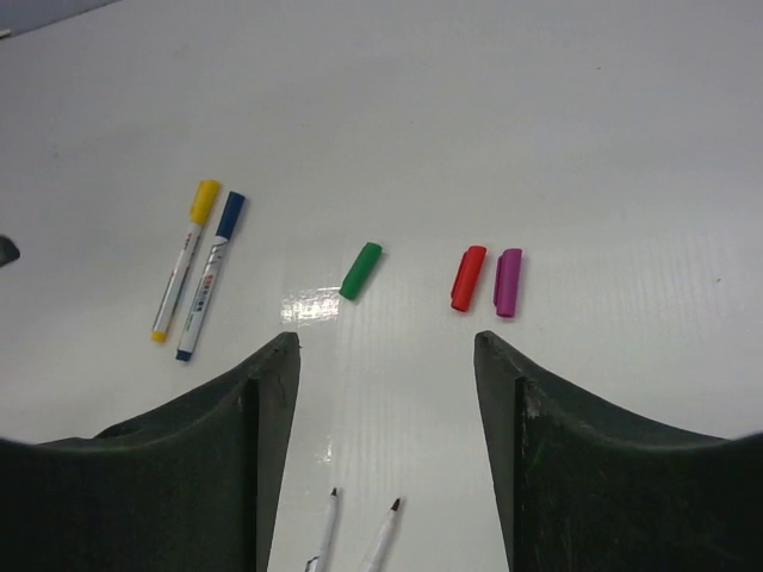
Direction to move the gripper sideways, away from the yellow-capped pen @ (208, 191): right.
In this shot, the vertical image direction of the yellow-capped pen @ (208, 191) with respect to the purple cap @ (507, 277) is up.
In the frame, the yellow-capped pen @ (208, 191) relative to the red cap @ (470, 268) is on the left.
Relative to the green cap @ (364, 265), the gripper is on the right.
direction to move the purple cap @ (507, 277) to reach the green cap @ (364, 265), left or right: left
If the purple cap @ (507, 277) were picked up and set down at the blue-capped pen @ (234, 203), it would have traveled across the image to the left.
